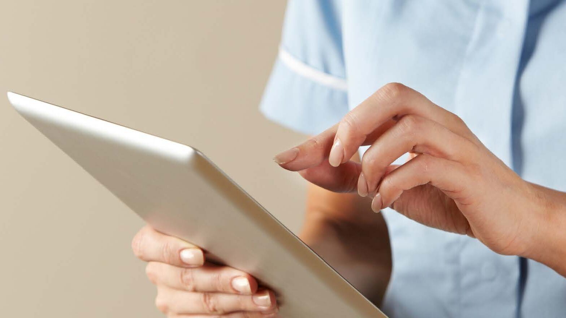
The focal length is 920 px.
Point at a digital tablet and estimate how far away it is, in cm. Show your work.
Position in the image: (197, 208)
Opposite edges: (11, 92), (384, 316)
Size in pixels = sqrt((384 - 11)**2 + (316 - 92)**2) = 435 px
Actual size ~ 21.0 cm
Depth = focal length * actual size / size in pixels = 920 * 21.0 / 435 = 44.4 cm
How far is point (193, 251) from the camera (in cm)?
54.0
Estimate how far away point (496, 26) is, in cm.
57.5
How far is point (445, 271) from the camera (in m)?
0.607
